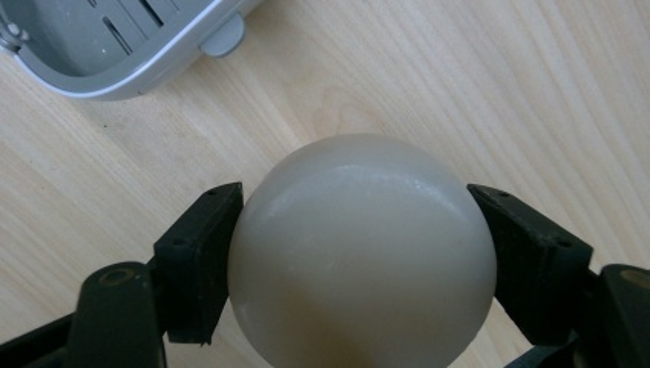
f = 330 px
Tell me the distance between the camera and the surface at (x=46, y=315). Use m.

0.202 m

Would the surface at (x=411, y=43) be more than 0.38 m from the camera in this shot?

no

Distance from the surface at (x=419, y=235) to the surface at (x=175, y=269)? Use m.

0.051 m

How big is the depth gap between the surface at (x=29, y=144) and the surface at (x=419, y=235)? Use m.

0.104 m

